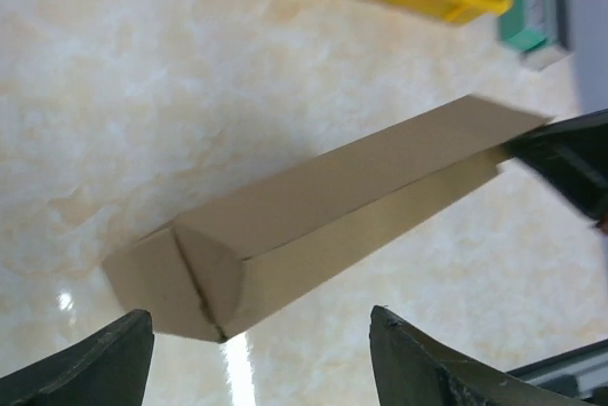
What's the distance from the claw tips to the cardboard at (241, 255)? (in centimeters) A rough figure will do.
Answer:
5 cm.
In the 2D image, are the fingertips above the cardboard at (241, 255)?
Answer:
No.
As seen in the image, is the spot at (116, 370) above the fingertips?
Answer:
No.
